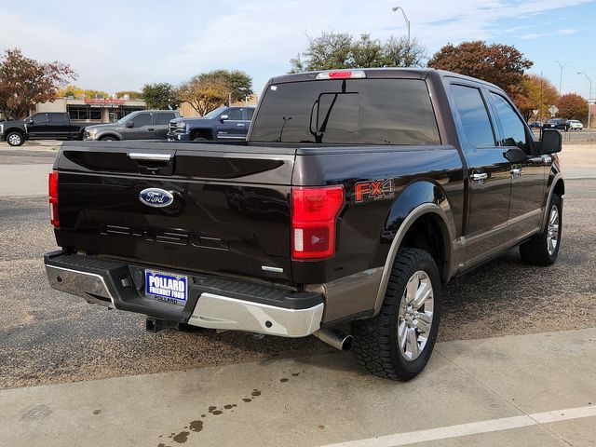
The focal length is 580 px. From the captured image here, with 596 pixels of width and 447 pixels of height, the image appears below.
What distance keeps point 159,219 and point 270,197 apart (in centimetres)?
73

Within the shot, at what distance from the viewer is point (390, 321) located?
3332 millimetres

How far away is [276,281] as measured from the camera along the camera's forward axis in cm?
296

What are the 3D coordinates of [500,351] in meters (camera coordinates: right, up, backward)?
(1.43, -0.90, -4.10)

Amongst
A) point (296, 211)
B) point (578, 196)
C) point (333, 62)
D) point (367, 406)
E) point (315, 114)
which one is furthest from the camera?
point (333, 62)

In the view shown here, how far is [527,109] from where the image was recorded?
77.6 meters

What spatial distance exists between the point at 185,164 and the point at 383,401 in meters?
1.76

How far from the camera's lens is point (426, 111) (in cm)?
425

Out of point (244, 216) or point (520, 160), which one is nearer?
point (244, 216)

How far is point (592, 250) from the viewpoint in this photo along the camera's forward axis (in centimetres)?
732

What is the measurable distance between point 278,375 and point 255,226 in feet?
4.11

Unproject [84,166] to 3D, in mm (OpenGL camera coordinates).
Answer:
(-1281, 343, -3482)

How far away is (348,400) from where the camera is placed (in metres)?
3.38

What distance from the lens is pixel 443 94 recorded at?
421 centimetres

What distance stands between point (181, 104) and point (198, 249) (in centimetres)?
7613

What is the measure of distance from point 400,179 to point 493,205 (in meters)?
1.58

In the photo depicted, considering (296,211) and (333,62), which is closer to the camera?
(296,211)

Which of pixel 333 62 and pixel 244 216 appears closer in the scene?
pixel 244 216

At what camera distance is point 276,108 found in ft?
16.1

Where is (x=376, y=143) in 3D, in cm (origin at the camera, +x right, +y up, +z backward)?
(59, 60, -438)

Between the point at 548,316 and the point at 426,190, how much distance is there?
2019 mm

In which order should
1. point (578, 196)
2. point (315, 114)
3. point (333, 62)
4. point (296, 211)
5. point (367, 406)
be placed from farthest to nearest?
1. point (333, 62)
2. point (578, 196)
3. point (315, 114)
4. point (367, 406)
5. point (296, 211)

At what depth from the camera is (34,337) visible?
14.1ft
